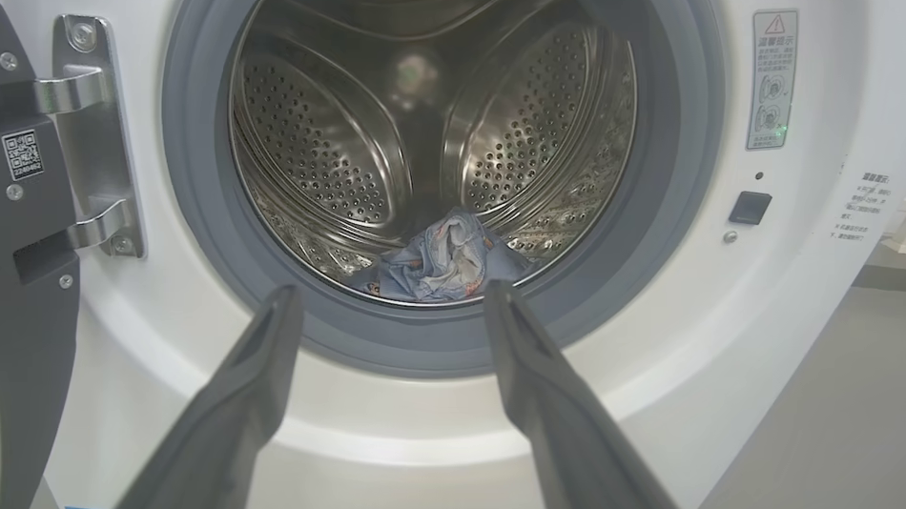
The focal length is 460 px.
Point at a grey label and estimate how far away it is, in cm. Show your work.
Location: (772, 20)
Opposite edges: (769, 148), (776, 11)
Span in pixels = √((776 - 769)² + (148 - 11)²) = 137 px
True span ≈ 7.7 cm
Depth = focal length × true span / span in pixels = 460 × 7.7 / 137 = 25.9 cm
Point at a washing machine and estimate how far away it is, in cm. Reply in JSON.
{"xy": [646, 68], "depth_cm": 26.5}
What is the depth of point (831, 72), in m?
0.245
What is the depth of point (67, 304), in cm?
23.3
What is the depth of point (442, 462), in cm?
36.1
